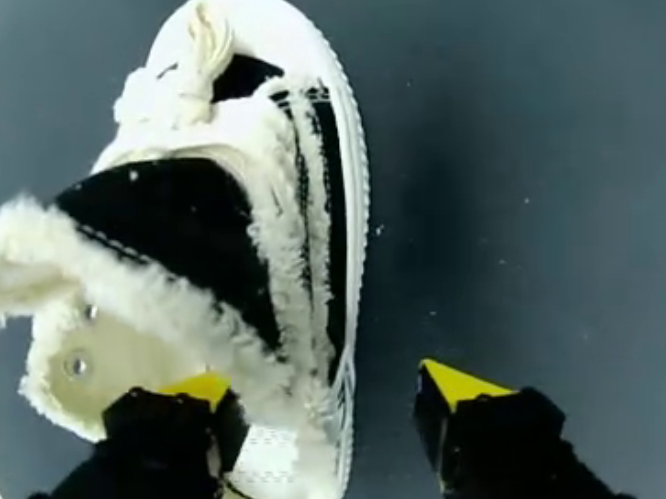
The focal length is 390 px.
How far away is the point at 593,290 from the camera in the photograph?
170 mm

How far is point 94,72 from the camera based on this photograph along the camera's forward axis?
18.7cm

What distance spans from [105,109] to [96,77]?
0.026 m

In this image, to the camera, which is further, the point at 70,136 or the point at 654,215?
the point at 70,136

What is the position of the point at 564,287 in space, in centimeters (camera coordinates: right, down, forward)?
(11.8, 2.1, 17.1)

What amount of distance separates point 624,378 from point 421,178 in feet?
0.563

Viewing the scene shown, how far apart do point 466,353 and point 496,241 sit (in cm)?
5.6

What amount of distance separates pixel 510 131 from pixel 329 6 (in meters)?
0.116

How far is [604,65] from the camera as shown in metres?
0.166

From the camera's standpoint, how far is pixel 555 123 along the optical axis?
0.555 ft

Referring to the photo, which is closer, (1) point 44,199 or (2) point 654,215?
(2) point 654,215

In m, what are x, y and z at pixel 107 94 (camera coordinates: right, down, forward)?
(-0.134, -0.089, 0.186)

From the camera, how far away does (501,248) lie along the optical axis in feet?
0.567

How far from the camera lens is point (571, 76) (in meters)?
0.168

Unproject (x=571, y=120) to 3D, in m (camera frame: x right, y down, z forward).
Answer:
(0.128, -0.066, 0.168)

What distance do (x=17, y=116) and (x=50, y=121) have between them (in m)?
0.043

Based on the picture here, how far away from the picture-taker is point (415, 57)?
173 millimetres

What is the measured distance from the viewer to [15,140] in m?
0.193

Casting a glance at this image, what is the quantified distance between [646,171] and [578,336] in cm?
10.4

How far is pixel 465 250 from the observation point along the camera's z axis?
0.174 m
